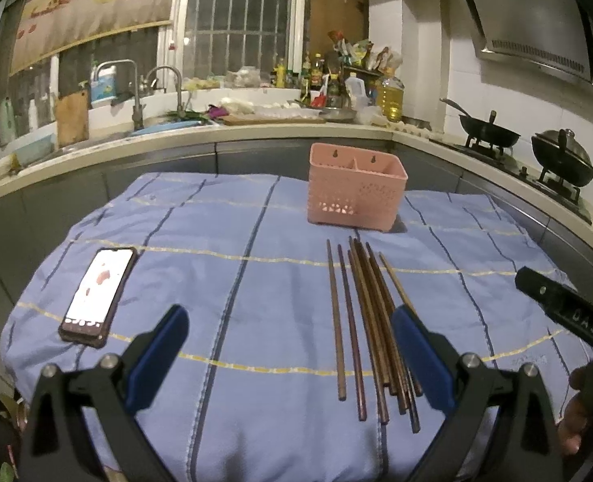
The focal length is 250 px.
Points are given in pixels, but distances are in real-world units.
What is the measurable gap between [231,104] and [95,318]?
1.07m

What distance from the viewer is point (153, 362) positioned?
0.07 m

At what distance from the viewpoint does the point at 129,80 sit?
833mm

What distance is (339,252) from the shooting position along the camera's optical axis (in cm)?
35.5

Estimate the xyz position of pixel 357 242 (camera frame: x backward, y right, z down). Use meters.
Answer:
(-0.378, 0.094, 0.002)

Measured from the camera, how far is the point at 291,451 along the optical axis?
148 mm

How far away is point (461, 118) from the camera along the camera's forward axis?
0.79 m

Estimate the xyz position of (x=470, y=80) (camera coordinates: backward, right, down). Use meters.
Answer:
(-0.898, 0.959, -0.870)

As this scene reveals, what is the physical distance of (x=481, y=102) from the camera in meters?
0.90

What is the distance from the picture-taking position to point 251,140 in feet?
2.44

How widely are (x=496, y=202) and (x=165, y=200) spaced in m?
0.92

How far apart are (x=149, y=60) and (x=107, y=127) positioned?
41.0cm

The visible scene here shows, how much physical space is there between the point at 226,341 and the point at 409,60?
1579 millimetres

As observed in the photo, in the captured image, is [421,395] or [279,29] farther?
[279,29]

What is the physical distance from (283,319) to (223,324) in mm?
63

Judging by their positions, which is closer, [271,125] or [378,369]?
[378,369]

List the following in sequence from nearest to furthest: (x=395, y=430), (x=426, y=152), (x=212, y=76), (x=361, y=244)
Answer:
(x=395, y=430), (x=361, y=244), (x=426, y=152), (x=212, y=76)

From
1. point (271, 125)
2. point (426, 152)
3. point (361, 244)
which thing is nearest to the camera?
point (361, 244)

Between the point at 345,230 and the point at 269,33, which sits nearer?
the point at 345,230

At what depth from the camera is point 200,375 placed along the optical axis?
0.19 metres

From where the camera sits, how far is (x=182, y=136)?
0.64 metres

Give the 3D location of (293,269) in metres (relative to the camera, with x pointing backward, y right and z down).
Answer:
(-0.319, -0.004, 0.037)

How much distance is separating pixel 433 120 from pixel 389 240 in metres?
1.19
